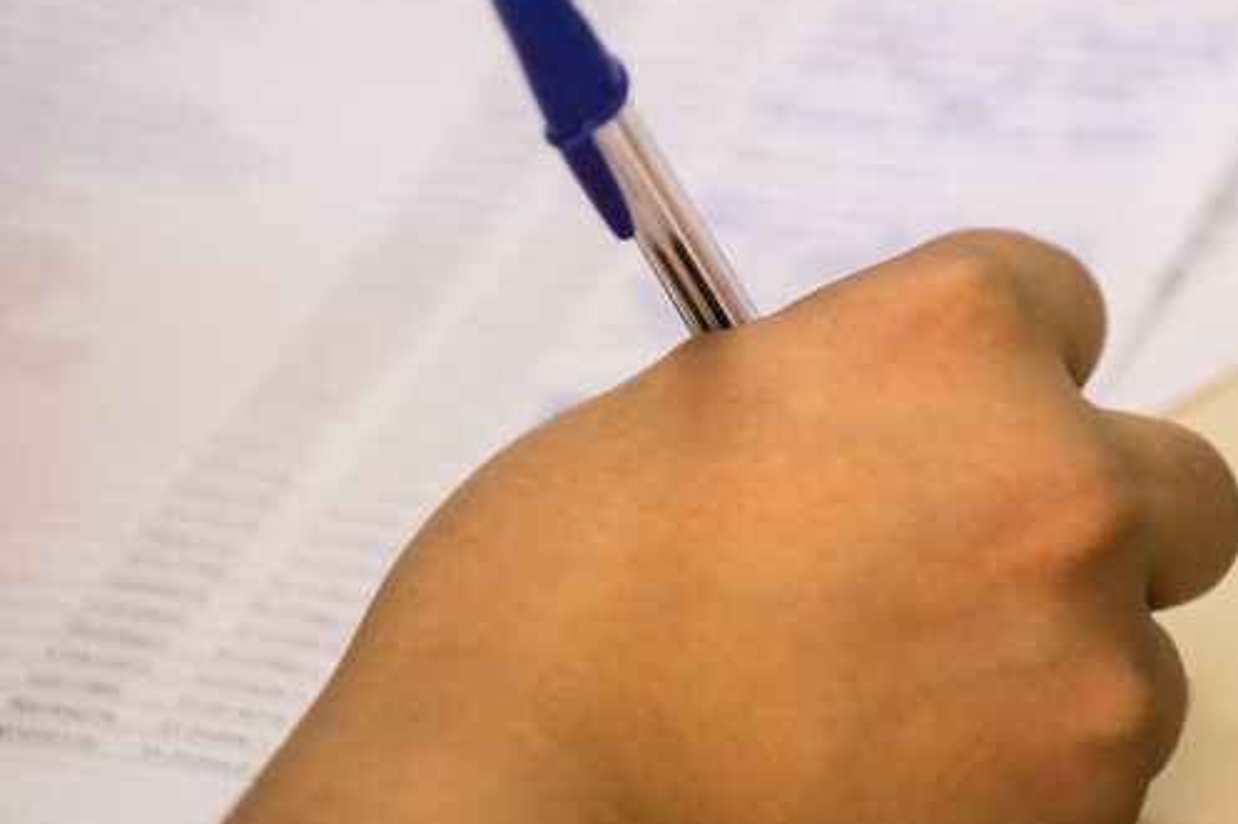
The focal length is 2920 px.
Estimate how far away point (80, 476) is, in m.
0.432
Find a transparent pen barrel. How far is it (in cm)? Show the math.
Position in the image: (671, 227)
Endpoints: (611, 120), (723, 327)
Span in pixels = √((723 - 611)² + (327 - 120)²) = 235 px
Real span ≈ 2.9 cm
Distance from the camera = focal length · real span / span in pixels = 2920 · 2.9 / 235 = 36.0 cm
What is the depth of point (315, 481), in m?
0.428
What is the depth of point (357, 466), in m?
0.429
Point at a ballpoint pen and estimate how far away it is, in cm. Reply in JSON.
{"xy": [606, 138], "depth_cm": 35.2}
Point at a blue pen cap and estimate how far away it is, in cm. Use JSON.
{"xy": [559, 65], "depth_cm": 34.6}
